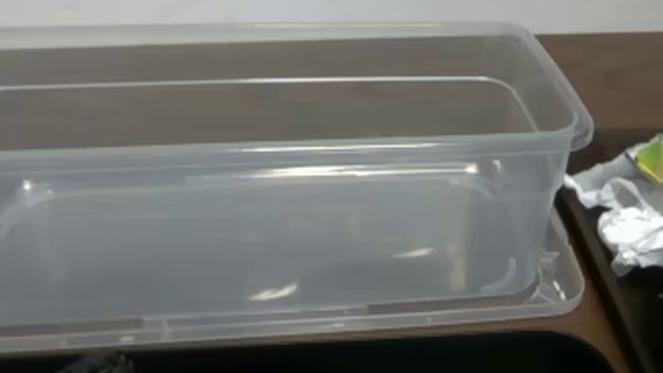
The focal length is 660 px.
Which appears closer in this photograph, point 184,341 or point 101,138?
point 184,341

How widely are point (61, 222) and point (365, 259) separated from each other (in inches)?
5.08

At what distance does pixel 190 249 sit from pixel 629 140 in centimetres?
30.9

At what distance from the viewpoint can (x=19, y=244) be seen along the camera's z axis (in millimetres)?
292

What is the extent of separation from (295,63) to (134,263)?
0.139 m

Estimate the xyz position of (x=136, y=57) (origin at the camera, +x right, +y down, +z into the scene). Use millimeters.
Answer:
(-105, -71, 368)

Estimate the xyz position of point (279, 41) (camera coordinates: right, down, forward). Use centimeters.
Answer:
(-2.8, -8.0, 36.3)

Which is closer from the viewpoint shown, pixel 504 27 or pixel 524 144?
pixel 524 144

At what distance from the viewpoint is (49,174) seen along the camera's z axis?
26.2 cm

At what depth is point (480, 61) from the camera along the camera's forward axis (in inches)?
14.21

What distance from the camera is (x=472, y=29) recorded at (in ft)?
1.168

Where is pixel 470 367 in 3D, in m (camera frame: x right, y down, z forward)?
(0.056, 0.072, 0.259)

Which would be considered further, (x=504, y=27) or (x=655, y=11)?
(x=655, y=11)

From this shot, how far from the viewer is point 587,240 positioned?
0.343 m

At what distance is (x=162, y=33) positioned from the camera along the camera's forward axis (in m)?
0.369

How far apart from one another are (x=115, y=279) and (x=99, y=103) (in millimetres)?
121

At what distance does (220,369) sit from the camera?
261mm

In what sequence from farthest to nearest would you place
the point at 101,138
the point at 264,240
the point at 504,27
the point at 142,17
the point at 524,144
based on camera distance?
the point at 142,17
the point at 101,138
the point at 504,27
the point at 264,240
the point at 524,144

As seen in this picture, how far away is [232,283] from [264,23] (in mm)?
334

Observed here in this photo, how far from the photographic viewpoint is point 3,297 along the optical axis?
311mm

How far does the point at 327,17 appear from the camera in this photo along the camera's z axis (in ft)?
1.915

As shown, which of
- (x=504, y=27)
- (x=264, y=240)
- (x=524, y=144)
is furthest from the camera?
(x=504, y=27)

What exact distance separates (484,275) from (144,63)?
21.5cm
